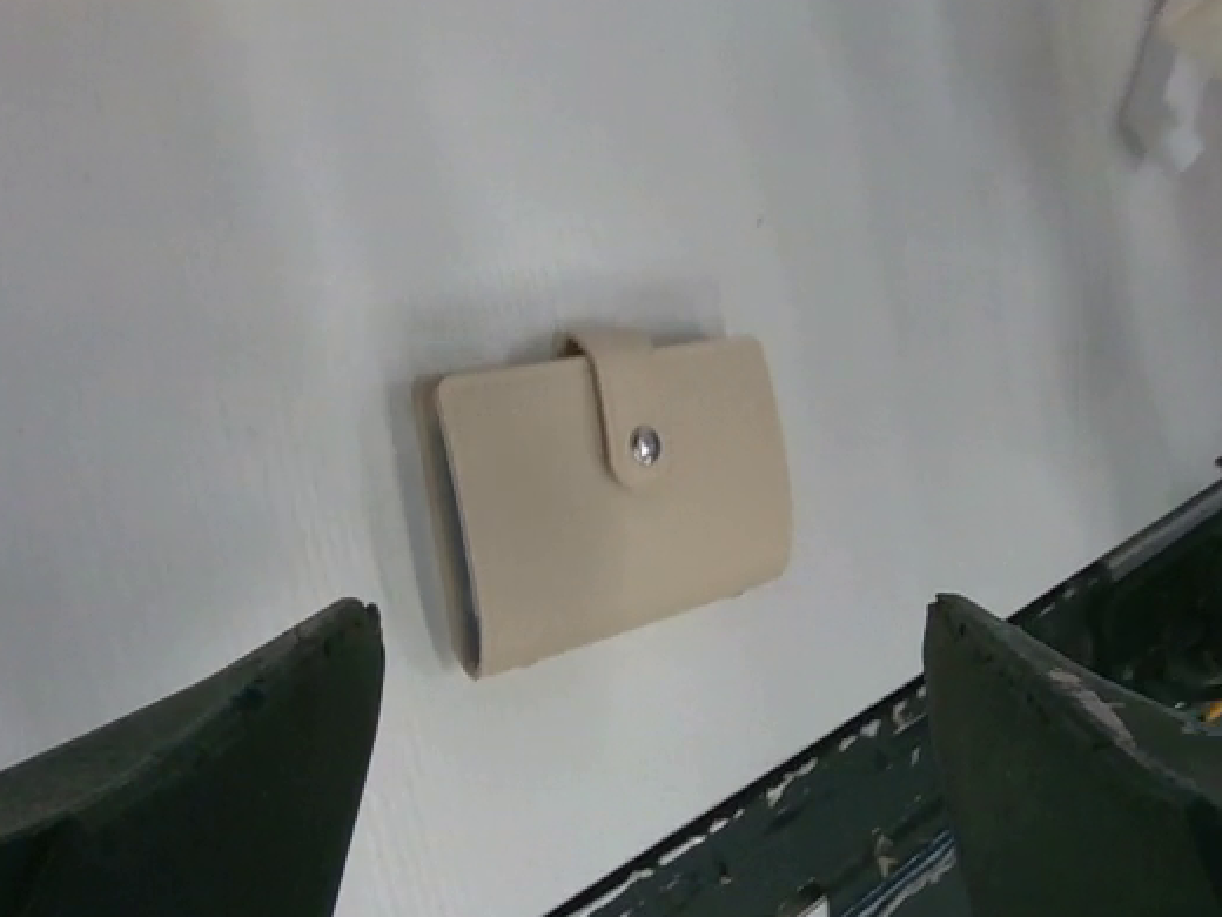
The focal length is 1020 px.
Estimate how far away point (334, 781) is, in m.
0.122
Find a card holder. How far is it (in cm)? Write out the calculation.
Pixel: (607, 480)
Opposite edges: (562, 359), (650, 622)
Size in the image = √((650 − 562)² + (622 − 359)²) = 277 px
True size ≈ 7.4 cm
Distance = focal length × true size / size in the image = 1020 × 7.4 / 277 = 27.2 cm
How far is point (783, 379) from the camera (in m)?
0.325
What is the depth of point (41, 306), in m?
0.200
